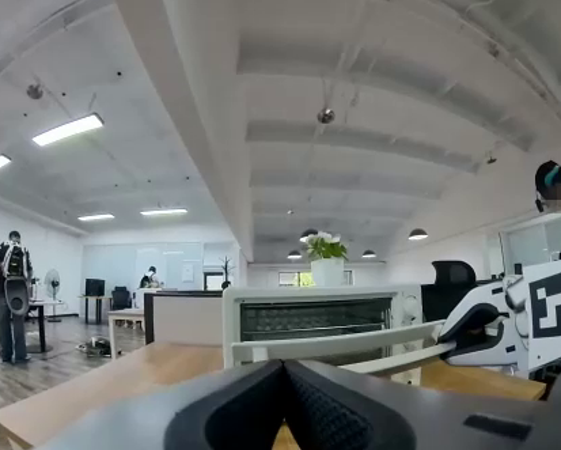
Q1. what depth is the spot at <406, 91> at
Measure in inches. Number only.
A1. 95.7

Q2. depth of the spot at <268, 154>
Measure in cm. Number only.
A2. 419.5

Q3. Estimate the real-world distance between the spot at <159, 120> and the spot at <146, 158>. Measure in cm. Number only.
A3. 119.9

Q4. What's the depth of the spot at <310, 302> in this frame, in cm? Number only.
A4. 35.9

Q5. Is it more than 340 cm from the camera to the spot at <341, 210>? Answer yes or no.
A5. yes

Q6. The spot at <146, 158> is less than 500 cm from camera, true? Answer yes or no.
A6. yes

